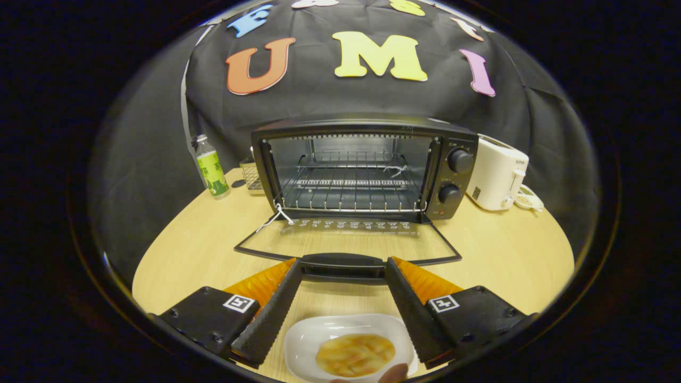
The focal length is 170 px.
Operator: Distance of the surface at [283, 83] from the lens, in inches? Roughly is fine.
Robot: 18
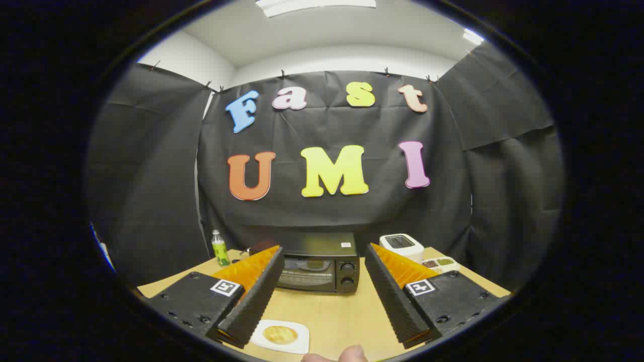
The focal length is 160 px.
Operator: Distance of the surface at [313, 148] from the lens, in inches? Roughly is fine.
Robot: 35
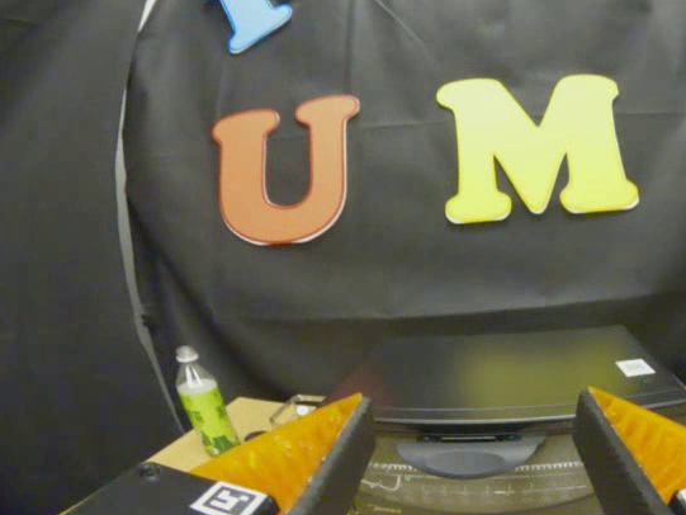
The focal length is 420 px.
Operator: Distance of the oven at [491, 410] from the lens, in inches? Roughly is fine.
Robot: 12
